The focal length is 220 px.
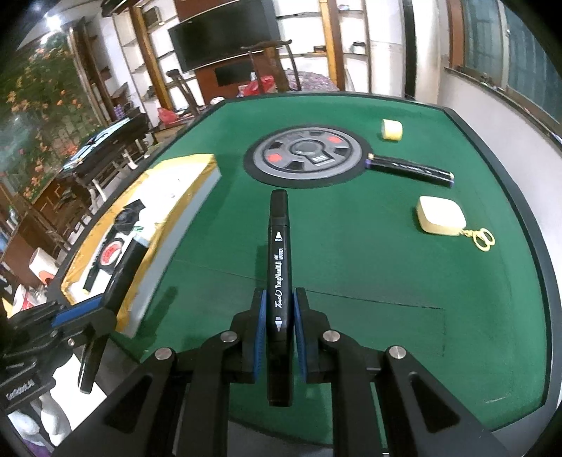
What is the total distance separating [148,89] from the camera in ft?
6.578

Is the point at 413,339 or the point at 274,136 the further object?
the point at 274,136

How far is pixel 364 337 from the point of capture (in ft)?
0.526

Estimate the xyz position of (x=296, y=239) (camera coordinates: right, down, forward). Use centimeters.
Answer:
(1.8, 0.3, 23.9)

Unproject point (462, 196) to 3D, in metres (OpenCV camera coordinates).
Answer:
(0.277, -0.061, 0.237)

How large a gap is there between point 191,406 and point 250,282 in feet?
0.561

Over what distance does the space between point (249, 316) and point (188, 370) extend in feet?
0.122

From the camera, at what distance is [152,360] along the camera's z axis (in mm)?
57

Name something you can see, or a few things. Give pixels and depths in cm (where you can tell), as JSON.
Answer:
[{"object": "green table", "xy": [351, 267], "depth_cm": 20.6}, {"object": "round grey hub", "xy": [305, 155], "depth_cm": 34.7}, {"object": "small yellow roll", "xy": [392, 130], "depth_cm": 32.7}, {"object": "black art marker", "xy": [278, 252], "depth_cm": 13.0}, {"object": "gold clasp", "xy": [482, 238]}]

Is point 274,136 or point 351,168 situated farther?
point 274,136

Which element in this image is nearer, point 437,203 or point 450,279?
point 450,279

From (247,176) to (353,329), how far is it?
272 mm

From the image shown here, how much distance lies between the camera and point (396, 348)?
0.215 ft

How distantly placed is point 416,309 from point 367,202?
14.6cm

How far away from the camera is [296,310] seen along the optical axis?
103mm

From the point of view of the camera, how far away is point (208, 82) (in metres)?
1.960

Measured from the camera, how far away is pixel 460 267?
176 mm

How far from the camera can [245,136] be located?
44.4 cm
